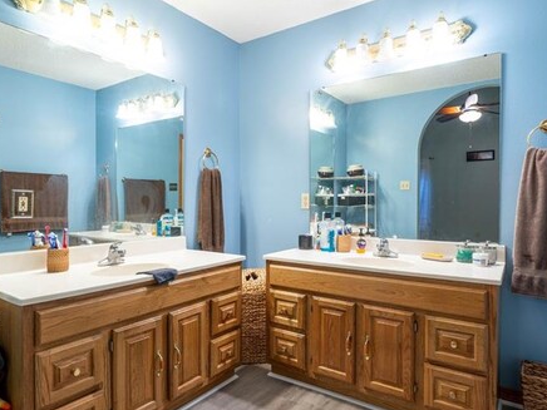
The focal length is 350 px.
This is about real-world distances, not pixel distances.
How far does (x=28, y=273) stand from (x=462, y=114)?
8.63ft

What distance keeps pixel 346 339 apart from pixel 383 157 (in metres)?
1.27

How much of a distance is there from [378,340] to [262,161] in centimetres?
173

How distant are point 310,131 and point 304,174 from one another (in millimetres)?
353

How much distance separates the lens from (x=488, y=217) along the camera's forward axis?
7.01 feet

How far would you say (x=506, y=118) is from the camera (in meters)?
2.08

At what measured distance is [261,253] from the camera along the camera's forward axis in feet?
10.1

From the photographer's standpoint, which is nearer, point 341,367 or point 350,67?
point 341,367

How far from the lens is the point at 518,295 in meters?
2.04

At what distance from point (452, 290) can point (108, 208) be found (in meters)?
1.99

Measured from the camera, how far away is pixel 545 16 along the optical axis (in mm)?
1948

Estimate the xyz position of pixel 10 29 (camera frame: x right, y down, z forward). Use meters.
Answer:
(-1.30, -0.87, 1.74)

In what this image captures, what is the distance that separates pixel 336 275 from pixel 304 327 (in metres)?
0.44

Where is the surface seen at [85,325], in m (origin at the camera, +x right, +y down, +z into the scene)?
(-0.80, 0.52, 1.49)

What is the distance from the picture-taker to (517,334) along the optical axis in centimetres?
204

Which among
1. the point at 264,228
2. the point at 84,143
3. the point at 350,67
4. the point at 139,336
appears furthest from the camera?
the point at 264,228

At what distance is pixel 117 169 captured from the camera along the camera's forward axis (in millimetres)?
2212

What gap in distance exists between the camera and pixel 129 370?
65.8 inches

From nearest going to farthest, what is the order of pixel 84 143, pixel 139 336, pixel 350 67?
pixel 139 336
pixel 84 143
pixel 350 67

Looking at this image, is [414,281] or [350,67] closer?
[414,281]

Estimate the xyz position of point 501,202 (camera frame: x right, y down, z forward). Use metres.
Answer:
(1.36, -0.01, 2.09)

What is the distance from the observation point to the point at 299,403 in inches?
82.1

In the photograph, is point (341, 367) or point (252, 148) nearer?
point (341, 367)
